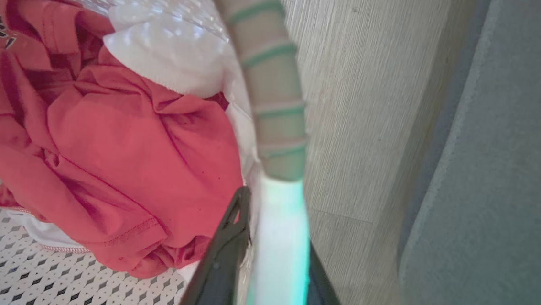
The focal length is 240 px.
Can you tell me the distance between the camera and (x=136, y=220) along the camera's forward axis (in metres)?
0.16

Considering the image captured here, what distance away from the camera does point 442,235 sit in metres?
0.19

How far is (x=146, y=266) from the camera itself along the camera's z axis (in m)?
0.18

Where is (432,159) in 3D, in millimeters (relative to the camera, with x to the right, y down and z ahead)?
(153, 7, 232)

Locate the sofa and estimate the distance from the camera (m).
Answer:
(502,150), 0.157 m

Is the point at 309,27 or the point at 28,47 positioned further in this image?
the point at 309,27

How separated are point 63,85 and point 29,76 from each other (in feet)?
0.07

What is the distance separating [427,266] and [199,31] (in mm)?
246

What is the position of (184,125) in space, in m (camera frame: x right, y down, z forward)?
(-0.060, -0.019, 0.163)

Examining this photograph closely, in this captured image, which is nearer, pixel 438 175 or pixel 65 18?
pixel 65 18

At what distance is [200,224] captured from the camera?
169 mm

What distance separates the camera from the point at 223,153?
0.16 meters

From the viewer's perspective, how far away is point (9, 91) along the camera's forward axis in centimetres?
14.3

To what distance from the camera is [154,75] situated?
0.496 ft

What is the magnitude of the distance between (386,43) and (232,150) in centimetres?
28.0

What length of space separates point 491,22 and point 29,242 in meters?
0.44

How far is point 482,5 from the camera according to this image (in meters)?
0.21

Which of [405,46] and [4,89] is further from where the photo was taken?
[405,46]
